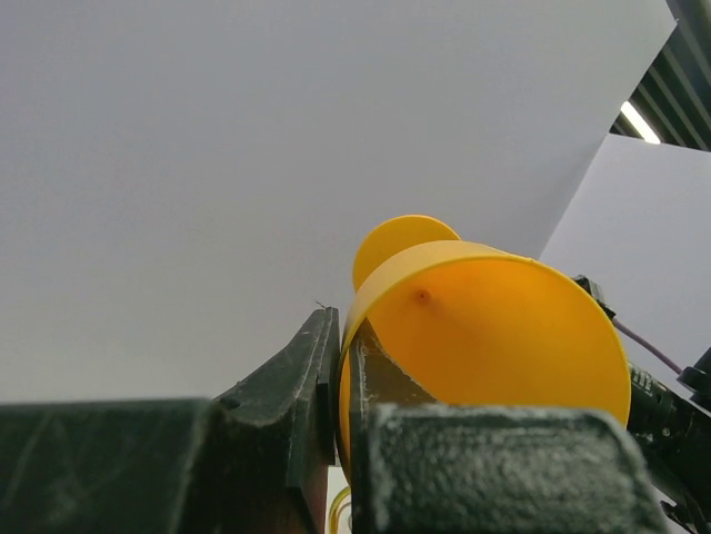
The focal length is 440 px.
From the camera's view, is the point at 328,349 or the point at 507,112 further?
the point at 507,112

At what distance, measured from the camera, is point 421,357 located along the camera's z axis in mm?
186

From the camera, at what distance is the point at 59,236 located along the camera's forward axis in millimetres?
574

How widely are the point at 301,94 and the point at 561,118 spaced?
57.3 centimetres

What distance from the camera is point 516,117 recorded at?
844 millimetres

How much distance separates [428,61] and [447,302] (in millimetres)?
637

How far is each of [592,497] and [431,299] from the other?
164mm

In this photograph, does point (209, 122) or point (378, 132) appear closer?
point (209, 122)

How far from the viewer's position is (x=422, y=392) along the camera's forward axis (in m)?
0.08

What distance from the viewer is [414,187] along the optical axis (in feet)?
2.62

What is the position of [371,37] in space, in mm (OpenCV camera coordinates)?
(17, -352, 650)

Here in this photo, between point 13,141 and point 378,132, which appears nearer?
point 13,141

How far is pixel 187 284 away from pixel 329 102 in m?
0.36

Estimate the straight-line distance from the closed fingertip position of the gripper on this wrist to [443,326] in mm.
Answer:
58

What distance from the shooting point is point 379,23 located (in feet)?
2.12

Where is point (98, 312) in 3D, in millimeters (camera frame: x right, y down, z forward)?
(-385, 60, 633)

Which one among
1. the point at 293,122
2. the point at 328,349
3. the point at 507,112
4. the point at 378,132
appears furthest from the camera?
the point at 507,112

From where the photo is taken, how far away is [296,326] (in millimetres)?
803

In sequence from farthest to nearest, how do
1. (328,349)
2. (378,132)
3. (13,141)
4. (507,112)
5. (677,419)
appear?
1. (507,112)
2. (378,132)
3. (13,141)
4. (677,419)
5. (328,349)

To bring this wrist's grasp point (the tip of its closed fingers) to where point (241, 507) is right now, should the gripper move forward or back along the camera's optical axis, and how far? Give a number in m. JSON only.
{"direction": "back", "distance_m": 0.107}

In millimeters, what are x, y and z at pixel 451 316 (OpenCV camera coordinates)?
(40, 20, 189)

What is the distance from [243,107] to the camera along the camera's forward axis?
0.61 m

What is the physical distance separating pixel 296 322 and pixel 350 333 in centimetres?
69.4

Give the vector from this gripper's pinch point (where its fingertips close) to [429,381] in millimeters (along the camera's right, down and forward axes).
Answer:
(34, 30, 33)

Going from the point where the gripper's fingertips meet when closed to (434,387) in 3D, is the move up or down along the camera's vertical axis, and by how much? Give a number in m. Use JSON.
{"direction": "down", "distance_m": 0.032}

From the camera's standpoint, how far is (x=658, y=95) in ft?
9.51

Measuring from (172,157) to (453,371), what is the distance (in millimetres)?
549
